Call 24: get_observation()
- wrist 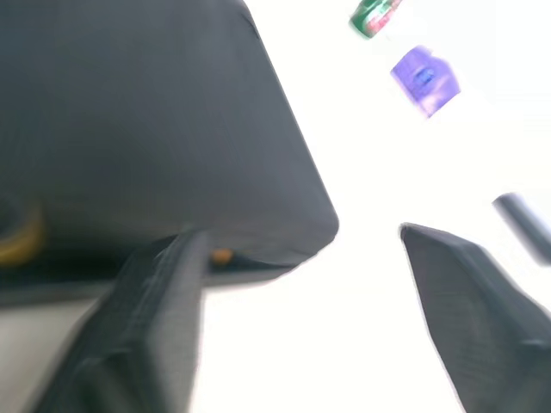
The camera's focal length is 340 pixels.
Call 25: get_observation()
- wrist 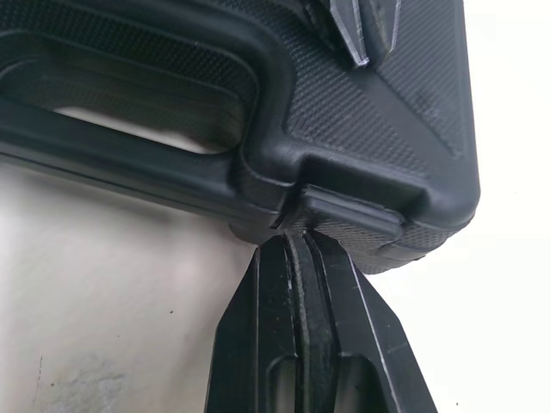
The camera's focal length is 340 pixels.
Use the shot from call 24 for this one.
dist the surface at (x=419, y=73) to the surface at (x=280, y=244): 54 cm.
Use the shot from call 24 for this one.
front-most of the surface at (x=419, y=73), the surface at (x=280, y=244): The surface at (x=280, y=244).
